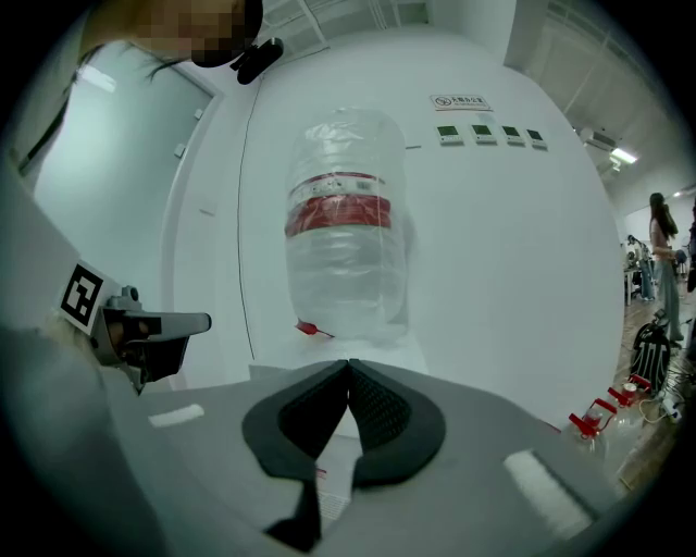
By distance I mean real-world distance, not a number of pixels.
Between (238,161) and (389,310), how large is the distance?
1.12m

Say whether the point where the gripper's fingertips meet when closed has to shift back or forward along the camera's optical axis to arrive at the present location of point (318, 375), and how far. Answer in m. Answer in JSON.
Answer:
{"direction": "back", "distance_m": 0.018}

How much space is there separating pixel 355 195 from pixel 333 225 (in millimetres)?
65

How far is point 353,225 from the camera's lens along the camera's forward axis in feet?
0.83

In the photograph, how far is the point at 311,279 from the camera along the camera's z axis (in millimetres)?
263

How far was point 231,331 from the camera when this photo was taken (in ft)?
2.18

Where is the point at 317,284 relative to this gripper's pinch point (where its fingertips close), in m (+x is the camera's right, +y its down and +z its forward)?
(-0.042, -0.041, 0.153)

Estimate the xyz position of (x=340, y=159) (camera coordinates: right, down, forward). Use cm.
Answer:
(-1.2, -21.1, 25.7)

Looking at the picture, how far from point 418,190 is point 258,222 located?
632 mm

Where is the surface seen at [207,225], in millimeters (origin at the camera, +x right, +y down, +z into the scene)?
(-764, -280, 712)

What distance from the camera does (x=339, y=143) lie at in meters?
0.26

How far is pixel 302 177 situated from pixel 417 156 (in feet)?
1.42

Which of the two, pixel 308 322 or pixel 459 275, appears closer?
pixel 308 322

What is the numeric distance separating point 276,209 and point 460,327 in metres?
0.77

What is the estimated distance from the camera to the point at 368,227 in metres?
0.26

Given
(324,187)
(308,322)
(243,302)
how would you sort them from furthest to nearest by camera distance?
1. (243,302)
2. (308,322)
3. (324,187)

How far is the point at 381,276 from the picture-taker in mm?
257

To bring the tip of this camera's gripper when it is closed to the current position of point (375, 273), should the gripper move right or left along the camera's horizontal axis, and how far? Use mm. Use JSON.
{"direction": "right", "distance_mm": 51}

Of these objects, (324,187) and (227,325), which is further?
(227,325)

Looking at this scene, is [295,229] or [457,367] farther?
[457,367]

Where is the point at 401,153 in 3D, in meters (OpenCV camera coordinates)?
(0.125, -0.286, 0.319)

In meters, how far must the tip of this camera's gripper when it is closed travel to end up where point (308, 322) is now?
0.20

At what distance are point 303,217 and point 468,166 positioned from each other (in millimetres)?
554

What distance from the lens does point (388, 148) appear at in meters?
0.28

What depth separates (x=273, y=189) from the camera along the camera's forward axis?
625 millimetres

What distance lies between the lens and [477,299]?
39.6 centimetres

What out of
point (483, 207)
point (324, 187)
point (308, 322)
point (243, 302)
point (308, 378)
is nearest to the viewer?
point (308, 378)
